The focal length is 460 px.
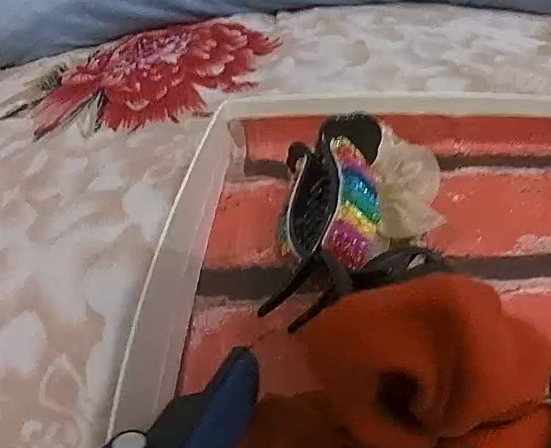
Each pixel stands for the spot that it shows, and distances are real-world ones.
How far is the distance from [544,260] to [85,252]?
0.218 metres

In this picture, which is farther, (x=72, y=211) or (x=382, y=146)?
(x=72, y=211)

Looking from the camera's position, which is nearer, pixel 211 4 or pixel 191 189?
pixel 191 189

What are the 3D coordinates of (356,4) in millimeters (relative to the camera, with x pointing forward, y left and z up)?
(512, -87, 269)

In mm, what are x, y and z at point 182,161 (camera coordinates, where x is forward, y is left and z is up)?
(273, 58, 37)

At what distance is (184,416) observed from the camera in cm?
8.6

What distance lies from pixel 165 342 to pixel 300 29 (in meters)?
0.396

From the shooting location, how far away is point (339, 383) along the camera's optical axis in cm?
9.5

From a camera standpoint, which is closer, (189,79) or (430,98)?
(430,98)

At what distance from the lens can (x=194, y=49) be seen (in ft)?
1.410

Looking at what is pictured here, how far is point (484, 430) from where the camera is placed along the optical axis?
85mm

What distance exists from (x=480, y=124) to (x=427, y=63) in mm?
138

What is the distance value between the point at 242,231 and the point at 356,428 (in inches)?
5.21

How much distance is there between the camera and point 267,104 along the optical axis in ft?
0.816

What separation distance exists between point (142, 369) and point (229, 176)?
0.439ft

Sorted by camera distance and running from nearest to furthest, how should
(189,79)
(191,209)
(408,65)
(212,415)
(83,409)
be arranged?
(212,415) → (83,409) → (191,209) → (408,65) → (189,79)

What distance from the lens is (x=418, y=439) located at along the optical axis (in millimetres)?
87

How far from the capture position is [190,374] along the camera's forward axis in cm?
15.9

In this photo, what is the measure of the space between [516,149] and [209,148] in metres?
0.172

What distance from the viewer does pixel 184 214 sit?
19.0 cm

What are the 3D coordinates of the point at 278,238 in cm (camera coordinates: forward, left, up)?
(20.6, -0.1, -0.7)

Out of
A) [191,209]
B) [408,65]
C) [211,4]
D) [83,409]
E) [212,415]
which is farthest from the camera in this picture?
[211,4]

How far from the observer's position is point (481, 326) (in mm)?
83
